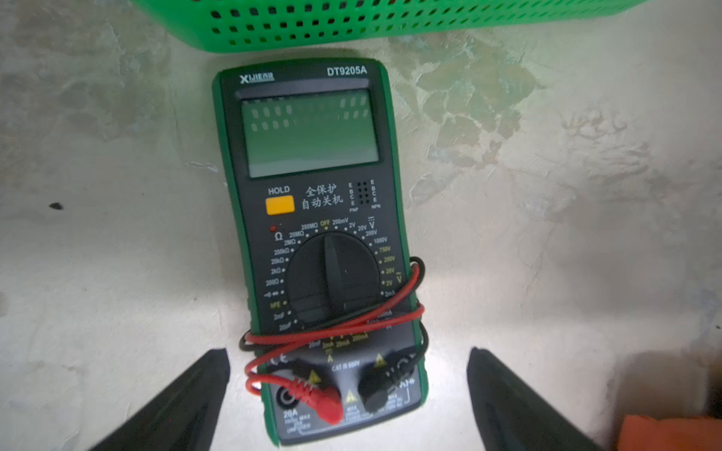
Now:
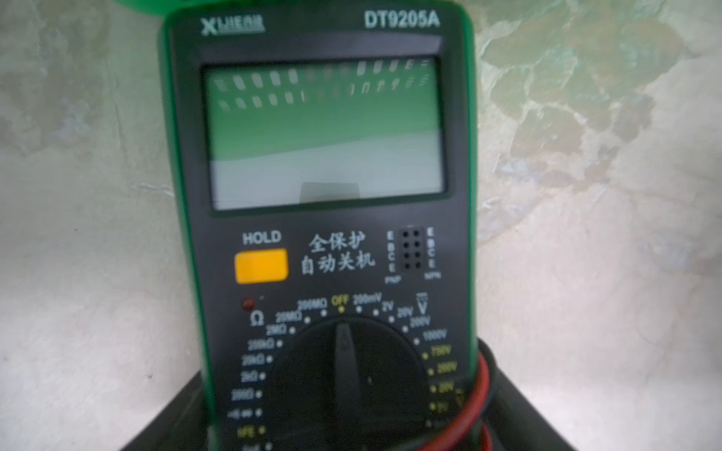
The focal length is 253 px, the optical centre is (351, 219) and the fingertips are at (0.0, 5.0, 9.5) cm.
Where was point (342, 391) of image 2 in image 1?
[330, 274]
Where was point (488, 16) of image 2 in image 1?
[420, 59]
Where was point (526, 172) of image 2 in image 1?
[446, 156]
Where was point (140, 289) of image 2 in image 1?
[190, 235]
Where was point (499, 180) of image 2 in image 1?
[430, 162]
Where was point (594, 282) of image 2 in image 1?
[491, 227]
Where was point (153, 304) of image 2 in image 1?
[198, 246]
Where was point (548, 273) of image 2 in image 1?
[462, 222]
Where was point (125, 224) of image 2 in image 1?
[179, 189]
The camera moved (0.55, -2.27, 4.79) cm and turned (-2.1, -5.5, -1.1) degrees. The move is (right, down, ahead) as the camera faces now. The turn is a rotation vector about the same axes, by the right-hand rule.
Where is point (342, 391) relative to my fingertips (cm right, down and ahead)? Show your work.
Same point in image 1: (330, 274)
Lens distortion: small
Without the rotation = (330, 274) rotated by (2.1, 5.5, 1.1) degrees = (353, 264)
Shift in y = 264 − 391 = -127 px
Pixels from centre = 264 − 219 = 45 px
Depth = (focal length × move down − pixels from centre × move ahead) ÷ shift = (253 × (-2.27) − 45 × 4.79) ÷ (-127) = (-574.31 − 215.55) ÷ (-127) = -789.86 ÷ (-127) = 6.2 cm
Right of the camera ≈ -0.2 cm
Down from the camera ≈ 4.0 cm
From the fingertips = (right, down, depth) − fingertips = (-0.2, 4.0, 6.2) − (0.0, 5.0, 9.5) = (-0.2, -1.0, -3.3) cm
Between the fingers? no
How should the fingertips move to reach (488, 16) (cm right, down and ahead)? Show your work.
Same point in image 1: (420, 59)
Lens distortion: small
Without the rotation = (420, 59) rotated by (2.1, 5.5, 1.1) degrees = (452, 42)
Shift in x = 452 − 488 = -36 px
Pixels from centre = 452 − 351 = 101 px
Depth = (focal length × move right − pixels from centre × move ahead) ÷ shift = (253 × 0.55 − 101 × 4.79) ÷ (-36) = (139.15 − 483.79) ÷ (-36) = -344.64 ÷ (-36) = 9.6 cm
Right of the camera ≈ 5.2 cm
Down from the camera ≈ -7.2 cm
From the fingertips = (right, down, depth) − fingertips = (5.2, -7.2, 9.6) − (0.0, 5.0, 9.5) = (5.2, -12.2, 0.1) cm
Between the fingers? no
